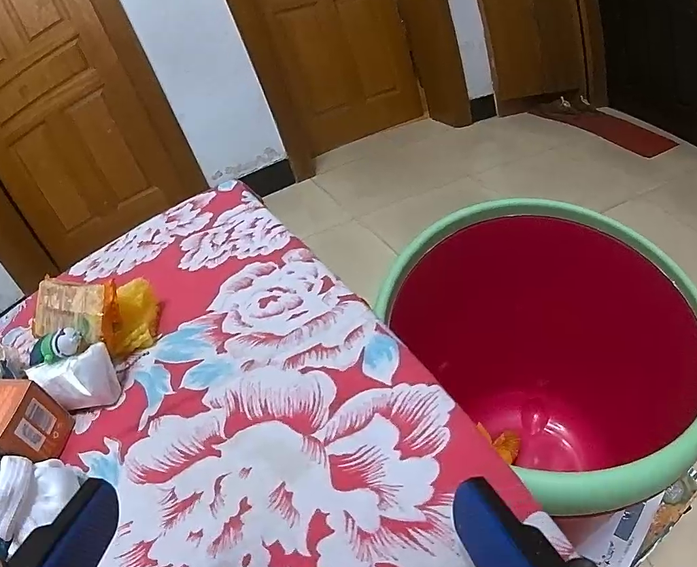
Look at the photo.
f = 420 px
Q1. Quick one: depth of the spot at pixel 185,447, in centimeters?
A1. 18.3 centimeters

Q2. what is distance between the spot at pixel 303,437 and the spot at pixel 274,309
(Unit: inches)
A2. 3.8 inches

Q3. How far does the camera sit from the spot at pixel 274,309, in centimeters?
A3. 25.2 centimeters

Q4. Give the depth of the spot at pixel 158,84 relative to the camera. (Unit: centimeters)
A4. 137.7 centimeters

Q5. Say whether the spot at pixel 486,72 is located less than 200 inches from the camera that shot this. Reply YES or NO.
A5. YES

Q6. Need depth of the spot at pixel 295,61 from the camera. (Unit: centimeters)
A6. 176.9 centimeters

